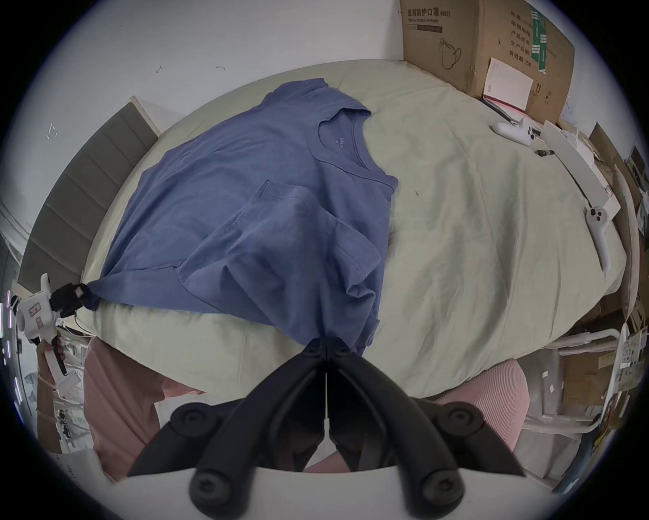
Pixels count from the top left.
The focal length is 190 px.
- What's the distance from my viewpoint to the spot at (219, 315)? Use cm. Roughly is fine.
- 17 cm
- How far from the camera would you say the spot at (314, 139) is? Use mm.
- 241 mm
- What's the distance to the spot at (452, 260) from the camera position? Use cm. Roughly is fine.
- 15 cm
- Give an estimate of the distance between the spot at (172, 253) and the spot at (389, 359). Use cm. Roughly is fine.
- 28 cm
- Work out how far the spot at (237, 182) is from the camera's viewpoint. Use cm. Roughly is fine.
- 24 cm
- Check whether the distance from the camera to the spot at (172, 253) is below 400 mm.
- yes
